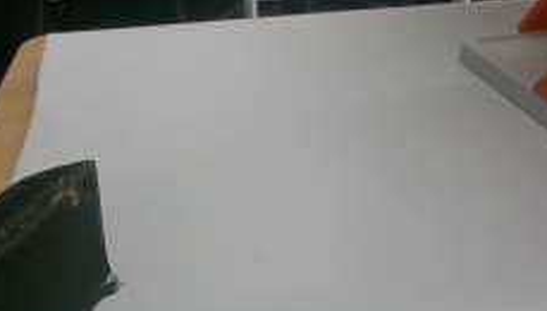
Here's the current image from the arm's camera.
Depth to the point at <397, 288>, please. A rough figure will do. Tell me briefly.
About 0.17 m from the camera.
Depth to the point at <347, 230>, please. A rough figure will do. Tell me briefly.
About 0.19 m from the camera.
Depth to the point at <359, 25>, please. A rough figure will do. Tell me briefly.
About 0.38 m from the camera.
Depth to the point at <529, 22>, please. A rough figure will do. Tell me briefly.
About 0.34 m from the camera.
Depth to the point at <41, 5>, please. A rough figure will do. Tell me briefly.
About 1.42 m from the camera.
